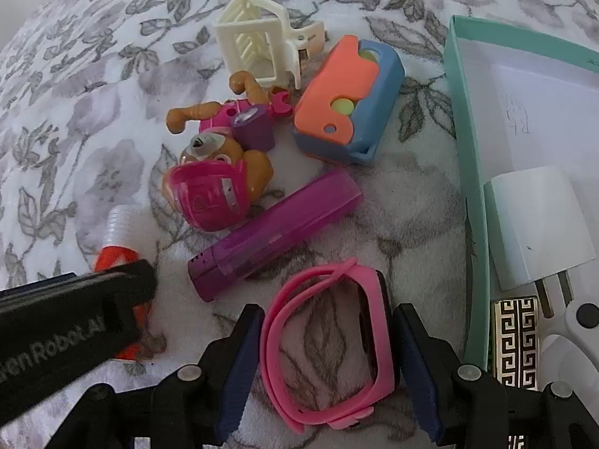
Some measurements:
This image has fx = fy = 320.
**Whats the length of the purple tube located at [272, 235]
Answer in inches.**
3.2 in

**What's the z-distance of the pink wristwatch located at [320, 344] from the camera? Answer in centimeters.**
12.4 cm

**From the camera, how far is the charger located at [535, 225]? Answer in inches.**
4.0 in

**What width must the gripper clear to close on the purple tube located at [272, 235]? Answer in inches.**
0.7 in

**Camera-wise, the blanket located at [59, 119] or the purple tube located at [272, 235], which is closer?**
The purple tube

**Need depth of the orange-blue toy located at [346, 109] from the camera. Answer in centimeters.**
13.8 cm

